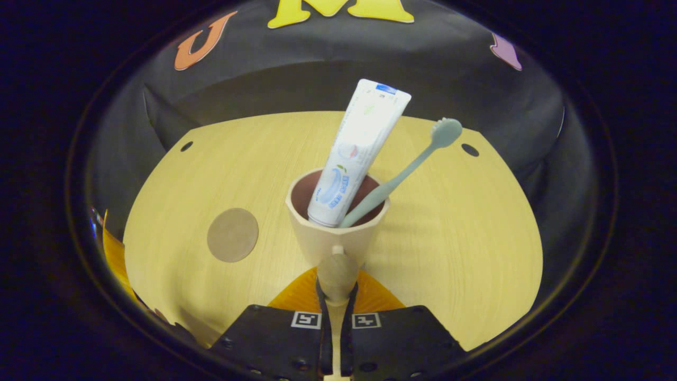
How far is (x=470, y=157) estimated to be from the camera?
319 millimetres

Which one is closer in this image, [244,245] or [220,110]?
[244,245]

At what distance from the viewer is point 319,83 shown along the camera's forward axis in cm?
35.1

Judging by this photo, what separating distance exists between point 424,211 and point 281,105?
0.485m

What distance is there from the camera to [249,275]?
6.92 inches

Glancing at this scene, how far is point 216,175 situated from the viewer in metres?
0.292

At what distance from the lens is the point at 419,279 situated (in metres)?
0.173

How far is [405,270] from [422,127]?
0.404 meters

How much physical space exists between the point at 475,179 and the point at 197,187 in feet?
1.976

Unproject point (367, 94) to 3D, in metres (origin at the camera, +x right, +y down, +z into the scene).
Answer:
(0.017, -0.069, 0.085)

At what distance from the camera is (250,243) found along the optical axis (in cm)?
20.5

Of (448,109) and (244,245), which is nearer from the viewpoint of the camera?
(244,245)

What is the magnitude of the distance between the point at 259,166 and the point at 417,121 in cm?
43.2

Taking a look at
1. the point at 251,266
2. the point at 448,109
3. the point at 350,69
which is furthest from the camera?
the point at 448,109

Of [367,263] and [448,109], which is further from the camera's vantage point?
[448,109]

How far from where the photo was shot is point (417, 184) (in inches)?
10.49

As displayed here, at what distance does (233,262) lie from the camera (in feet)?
0.606

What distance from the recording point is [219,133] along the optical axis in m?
0.411

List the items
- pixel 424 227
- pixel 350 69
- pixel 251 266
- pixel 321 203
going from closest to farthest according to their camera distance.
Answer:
pixel 321 203 < pixel 251 266 < pixel 424 227 < pixel 350 69

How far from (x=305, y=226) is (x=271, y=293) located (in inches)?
5.67

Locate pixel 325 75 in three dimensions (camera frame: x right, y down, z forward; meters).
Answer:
(-0.036, -0.343, 0.326)

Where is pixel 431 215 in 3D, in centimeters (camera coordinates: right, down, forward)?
(14.0, 3.6, 22.9)

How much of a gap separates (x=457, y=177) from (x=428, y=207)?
0.396 feet
